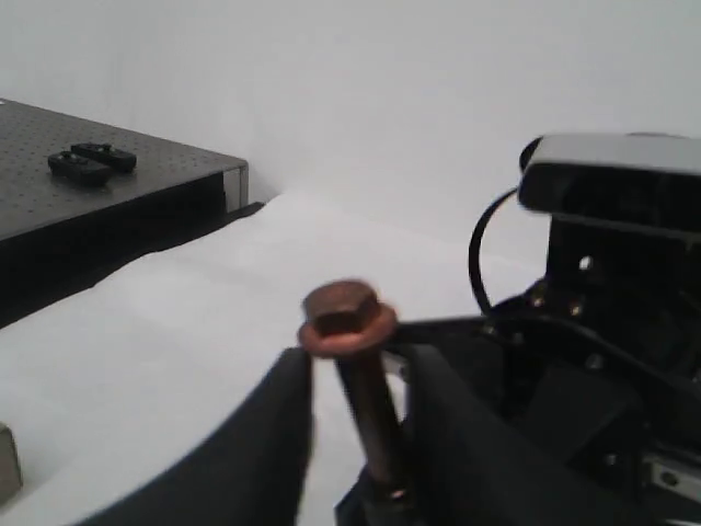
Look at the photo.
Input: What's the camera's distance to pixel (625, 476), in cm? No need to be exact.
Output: 14
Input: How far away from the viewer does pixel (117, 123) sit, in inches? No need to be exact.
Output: 40
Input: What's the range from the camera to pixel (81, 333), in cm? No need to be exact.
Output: 51
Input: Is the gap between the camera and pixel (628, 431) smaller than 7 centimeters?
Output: no
